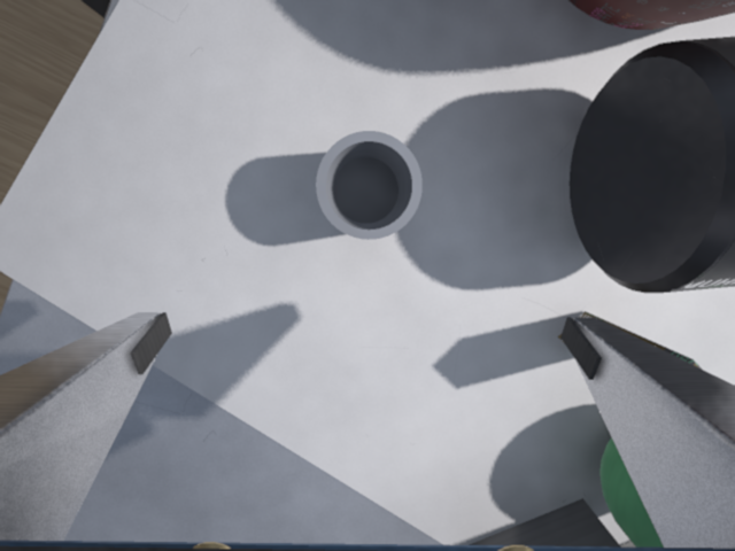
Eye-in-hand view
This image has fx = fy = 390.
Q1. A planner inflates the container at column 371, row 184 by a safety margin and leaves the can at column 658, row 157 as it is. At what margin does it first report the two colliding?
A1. ~74 mm

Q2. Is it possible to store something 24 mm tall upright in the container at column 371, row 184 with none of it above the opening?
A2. Yep

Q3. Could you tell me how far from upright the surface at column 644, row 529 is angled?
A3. ~27°

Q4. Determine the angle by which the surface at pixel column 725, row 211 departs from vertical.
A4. ~43°

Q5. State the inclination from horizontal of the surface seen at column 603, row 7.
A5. ~76°

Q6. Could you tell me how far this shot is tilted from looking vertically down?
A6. ~10°

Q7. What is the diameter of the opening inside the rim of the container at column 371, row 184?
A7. ~31 mm

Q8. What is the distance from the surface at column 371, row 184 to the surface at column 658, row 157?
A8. ~106 mm

